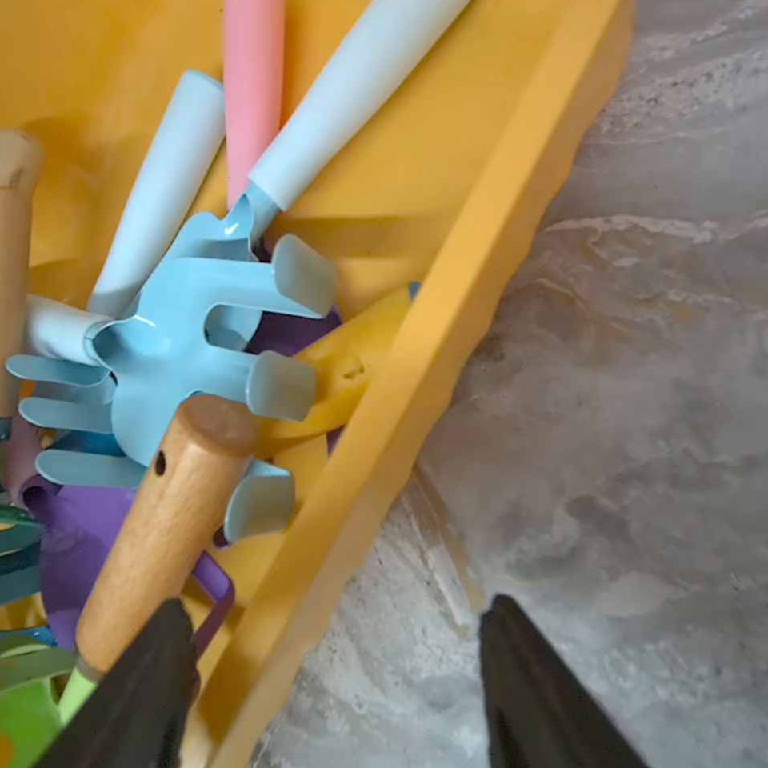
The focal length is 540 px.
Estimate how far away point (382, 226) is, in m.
0.18
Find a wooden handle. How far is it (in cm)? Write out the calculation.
Position in the image: (204, 455)
Edges: (124, 521), (198, 556)
Size in pixels = √((198 - 124)² + (556 - 521)²) = 82 px
Real size ≈ 2.0 cm
Depth = focal length · real size / size in pixels = 540 · 2.0 / 82 = 13.2 cm
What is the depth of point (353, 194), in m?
0.18
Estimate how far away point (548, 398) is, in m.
0.15
